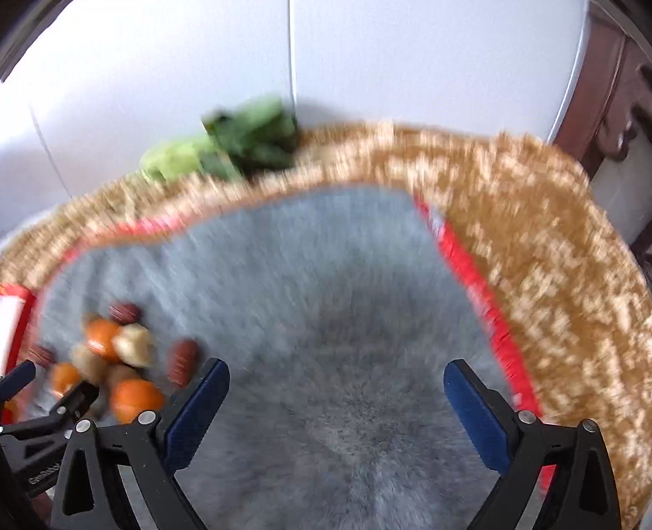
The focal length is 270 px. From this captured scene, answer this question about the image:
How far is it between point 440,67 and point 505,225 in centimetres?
20.1

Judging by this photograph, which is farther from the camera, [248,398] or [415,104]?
[415,104]

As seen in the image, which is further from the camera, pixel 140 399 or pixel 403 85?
pixel 403 85

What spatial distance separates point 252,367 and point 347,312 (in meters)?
0.07

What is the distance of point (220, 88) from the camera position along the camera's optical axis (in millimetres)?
232

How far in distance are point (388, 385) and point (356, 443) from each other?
3.7 cm

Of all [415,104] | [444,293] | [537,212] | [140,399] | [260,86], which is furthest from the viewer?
[415,104]

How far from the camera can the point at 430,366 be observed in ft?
0.45

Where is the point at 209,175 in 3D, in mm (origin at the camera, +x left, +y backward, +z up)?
(132, -269, 102)

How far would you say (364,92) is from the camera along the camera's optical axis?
0.840 ft

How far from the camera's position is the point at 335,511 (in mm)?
87

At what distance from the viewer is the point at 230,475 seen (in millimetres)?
102

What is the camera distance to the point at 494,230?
0.636 feet

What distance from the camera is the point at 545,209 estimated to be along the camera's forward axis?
0.20 metres

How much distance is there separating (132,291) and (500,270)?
29.7 centimetres

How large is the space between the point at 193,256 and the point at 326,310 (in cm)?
11.1

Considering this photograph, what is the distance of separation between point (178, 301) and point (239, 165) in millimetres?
128

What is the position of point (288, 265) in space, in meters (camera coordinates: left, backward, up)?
(0.025, -0.182, 0.000)

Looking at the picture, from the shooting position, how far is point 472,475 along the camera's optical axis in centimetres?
9.3

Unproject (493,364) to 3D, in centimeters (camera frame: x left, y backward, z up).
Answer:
(-10.2, -12.9, -5.9)

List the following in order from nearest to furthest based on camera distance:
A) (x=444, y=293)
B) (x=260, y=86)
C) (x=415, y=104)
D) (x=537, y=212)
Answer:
(x=444, y=293), (x=537, y=212), (x=260, y=86), (x=415, y=104)

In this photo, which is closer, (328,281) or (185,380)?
(185,380)

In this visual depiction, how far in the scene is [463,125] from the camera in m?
0.29
